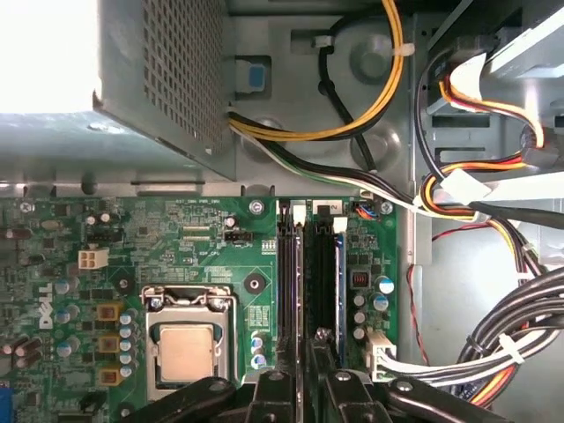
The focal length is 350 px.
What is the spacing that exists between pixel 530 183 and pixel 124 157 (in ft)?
0.414

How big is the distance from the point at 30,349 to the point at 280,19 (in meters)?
0.240

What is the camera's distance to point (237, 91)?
0.678 feet

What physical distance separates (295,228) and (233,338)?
0.074 m

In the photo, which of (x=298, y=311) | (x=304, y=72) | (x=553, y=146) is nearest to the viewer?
(x=553, y=146)

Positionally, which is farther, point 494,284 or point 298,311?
point 494,284

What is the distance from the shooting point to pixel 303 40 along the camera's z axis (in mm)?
206

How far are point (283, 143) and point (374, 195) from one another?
0.059 metres

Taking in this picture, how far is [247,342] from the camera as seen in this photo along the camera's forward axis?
0.649 ft

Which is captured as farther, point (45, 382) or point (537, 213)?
point (45, 382)

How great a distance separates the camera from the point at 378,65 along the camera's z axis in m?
0.204

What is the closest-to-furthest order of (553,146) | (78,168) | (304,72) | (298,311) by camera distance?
(553,146), (78,168), (298,311), (304,72)

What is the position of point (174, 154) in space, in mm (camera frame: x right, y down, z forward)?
(-31, -18, 103)

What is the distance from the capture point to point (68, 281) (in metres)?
0.197

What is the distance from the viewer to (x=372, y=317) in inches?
7.47

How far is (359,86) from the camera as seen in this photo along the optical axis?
205 millimetres

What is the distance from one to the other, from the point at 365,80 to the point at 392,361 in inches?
6.09

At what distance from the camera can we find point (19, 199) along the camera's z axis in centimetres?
20.0

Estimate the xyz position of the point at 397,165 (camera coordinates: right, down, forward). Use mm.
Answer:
(68, -30, 206)

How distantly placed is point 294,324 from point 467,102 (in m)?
0.134

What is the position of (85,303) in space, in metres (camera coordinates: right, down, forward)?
(-0.113, 0.050, 0.199)

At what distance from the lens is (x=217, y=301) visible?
0.196 metres

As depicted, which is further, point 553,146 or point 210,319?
point 210,319
